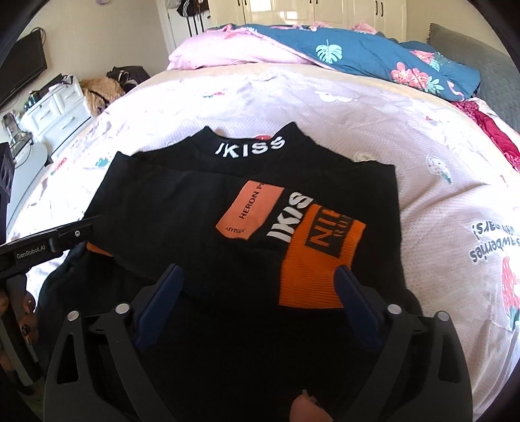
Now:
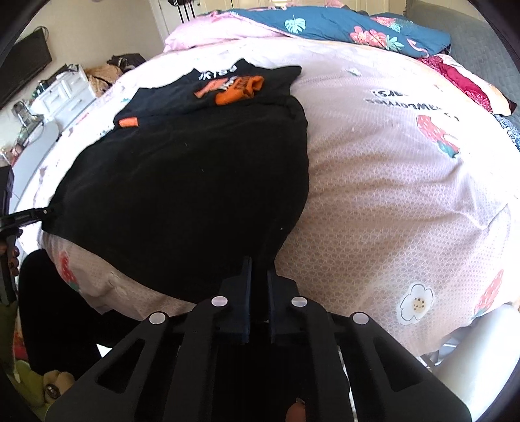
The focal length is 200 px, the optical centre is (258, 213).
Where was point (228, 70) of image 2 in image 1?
[269, 144]
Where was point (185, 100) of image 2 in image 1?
[202, 252]
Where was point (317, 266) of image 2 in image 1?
out of view
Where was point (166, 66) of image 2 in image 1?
[165, 101]
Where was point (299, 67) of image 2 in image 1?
[393, 170]
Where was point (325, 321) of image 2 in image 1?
on the gripper
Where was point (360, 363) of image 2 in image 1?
on the gripper
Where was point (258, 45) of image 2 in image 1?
[294, 83]
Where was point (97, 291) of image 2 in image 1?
out of view
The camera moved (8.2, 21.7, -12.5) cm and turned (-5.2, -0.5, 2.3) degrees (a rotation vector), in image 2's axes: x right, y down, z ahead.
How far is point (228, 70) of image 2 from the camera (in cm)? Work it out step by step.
Same point in image 1: (269, 144)
Lens distortion: too large to triangulate
Depth by eye: about 37.8 cm
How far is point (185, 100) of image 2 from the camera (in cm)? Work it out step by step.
Same point in image 1: (202, 252)
Lens distortion: too large to triangulate
Depth by eye: about 29.1 cm
